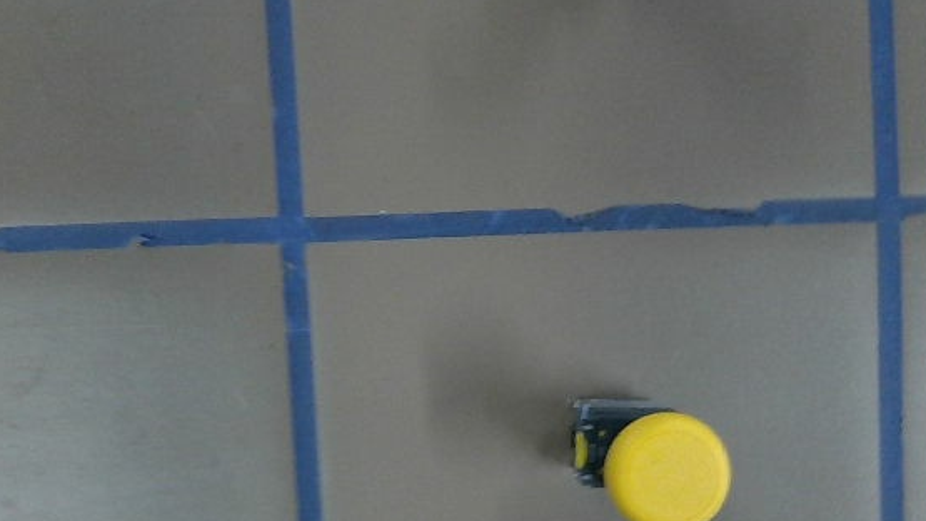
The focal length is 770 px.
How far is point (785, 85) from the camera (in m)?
0.302
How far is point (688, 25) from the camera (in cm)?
30.0
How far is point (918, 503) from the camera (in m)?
0.316
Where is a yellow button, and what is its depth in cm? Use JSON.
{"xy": [668, 461], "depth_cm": 24.1}
